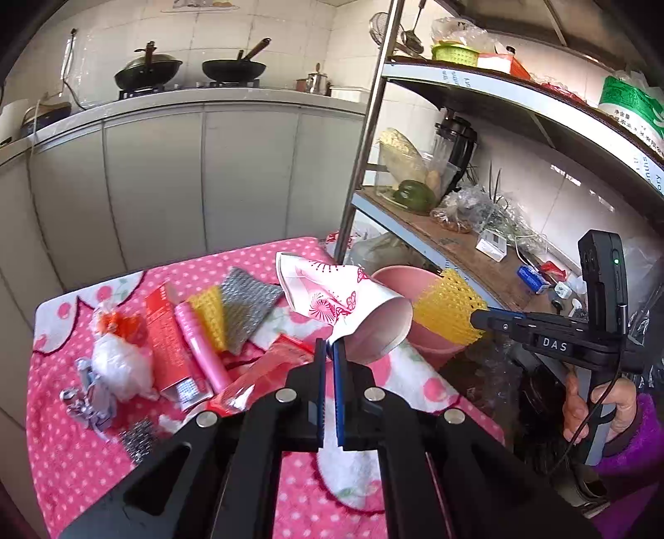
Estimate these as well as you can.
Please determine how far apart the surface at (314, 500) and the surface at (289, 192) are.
114.4 centimetres
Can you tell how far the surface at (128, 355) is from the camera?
17.0 centimetres
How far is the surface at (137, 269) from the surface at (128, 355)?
100.1 centimetres
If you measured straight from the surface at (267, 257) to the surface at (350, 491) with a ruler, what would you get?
34.3 centimetres
